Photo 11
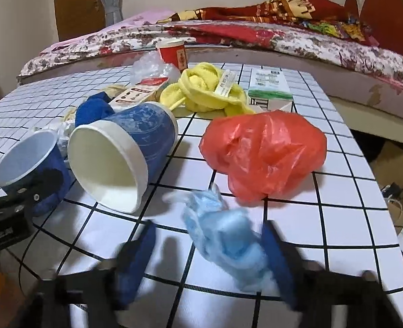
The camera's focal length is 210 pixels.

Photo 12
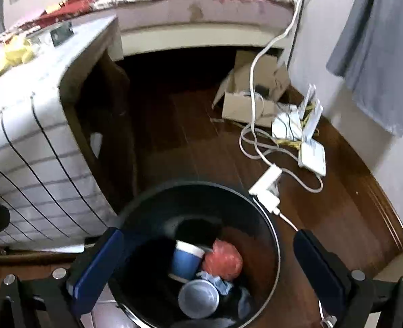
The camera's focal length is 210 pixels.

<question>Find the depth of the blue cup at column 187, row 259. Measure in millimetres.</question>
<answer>412 millimetres.</answer>
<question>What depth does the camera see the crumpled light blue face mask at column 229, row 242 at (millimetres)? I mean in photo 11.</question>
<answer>102 millimetres.</answer>
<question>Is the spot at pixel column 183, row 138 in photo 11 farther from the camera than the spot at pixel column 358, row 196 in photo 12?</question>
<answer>No.</answer>
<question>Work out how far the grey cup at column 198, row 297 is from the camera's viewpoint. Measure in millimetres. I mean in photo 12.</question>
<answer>360 millimetres.</answer>
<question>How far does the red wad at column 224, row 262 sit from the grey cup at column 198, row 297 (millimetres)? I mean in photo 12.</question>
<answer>93 millimetres.</answer>
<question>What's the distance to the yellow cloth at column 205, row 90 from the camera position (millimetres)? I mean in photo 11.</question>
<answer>233 millimetres.</answer>
